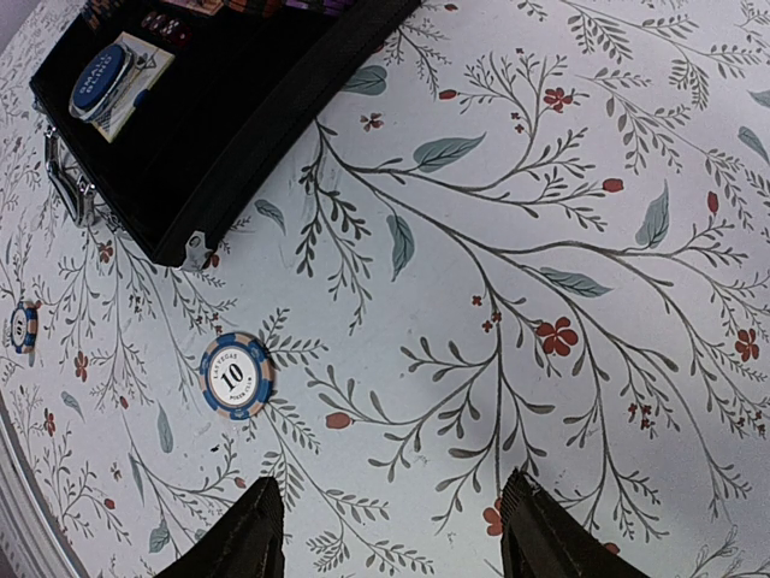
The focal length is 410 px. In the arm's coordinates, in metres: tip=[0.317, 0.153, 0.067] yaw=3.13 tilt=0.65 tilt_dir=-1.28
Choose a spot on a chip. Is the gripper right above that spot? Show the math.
Chip: at (236, 367)
Where the gripper would land: (427, 446)
Gap right in the picture ≈ -0.084 m
Gap up in the picture ≈ 0.032 m
Picture right, in the arm's axes = (cos(yaw), sin(yaw)) = (cos(3.13), sin(3.13)) = (-1.000, 0.012)
Picture up, in the arm's axes = (-sin(yaw), cos(yaw)) = (-0.012, -1.000)
Move = gap right · picture right + gap up · picture up = -0.084 · (-1.000, 0.012) + 0.032 · (-0.012, -1.000) = (0.084, -0.033) m
New position = tip + move = (0.317, 0.153) + (0.084, -0.033) = (0.401, 0.120) m
Distance to move = √(0.084² + (-0.033)²) = 0.090 m
Lined up (within 0.02 m)? 0.090 ≥ 0.02, so no
